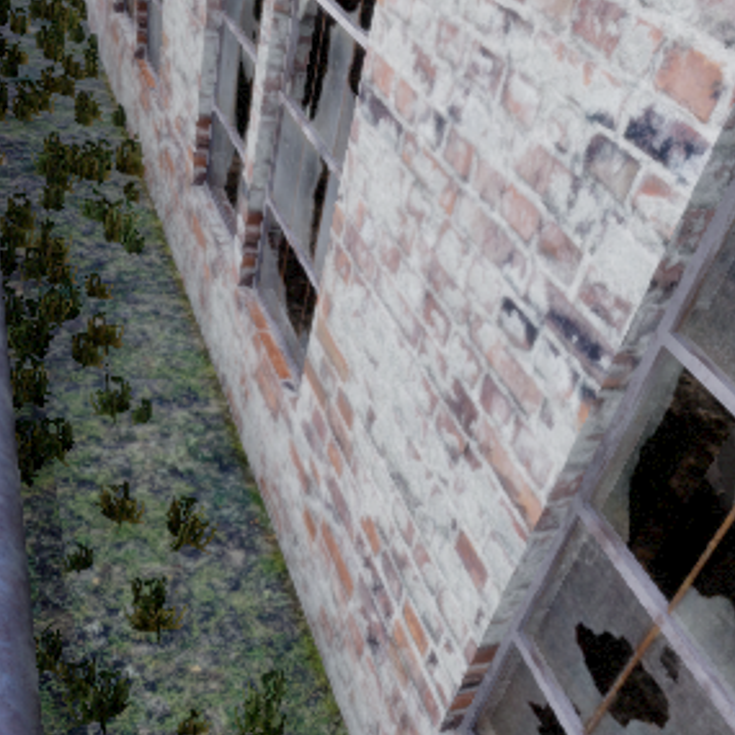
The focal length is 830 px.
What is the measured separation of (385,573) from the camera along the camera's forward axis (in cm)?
445

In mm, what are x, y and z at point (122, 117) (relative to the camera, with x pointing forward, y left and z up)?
(12400, 3344, 3369)

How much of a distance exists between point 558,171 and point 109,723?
3986 mm

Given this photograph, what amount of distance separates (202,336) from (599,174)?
20.2ft

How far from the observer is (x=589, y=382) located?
2.83 m

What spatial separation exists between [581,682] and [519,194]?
3.86 metres

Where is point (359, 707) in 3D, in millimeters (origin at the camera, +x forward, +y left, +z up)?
(4831, 39, -2096)

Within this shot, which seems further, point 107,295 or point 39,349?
point 107,295

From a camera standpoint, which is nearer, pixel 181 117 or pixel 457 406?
pixel 457 406

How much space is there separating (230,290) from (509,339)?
14.6 ft

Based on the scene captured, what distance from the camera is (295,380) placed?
6198 mm

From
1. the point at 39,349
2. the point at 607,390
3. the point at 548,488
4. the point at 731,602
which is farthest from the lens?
the point at 39,349

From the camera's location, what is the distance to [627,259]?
2661mm

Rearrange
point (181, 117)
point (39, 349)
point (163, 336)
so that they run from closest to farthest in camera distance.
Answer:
point (39, 349) < point (163, 336) < point (181, 117)

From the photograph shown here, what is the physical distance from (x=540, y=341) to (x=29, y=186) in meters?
8.73

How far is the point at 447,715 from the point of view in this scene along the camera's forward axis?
3.81 meters

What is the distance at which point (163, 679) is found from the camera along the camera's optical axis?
5100mm

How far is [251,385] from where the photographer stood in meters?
6.87

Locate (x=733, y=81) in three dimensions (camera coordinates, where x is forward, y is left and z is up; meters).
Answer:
(2.28, -1.00, 0.76)

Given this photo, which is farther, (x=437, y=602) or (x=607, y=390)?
(x=437, y=602)

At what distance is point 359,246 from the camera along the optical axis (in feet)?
15.5

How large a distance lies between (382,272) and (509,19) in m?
1.46

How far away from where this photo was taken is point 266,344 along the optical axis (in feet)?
21.4
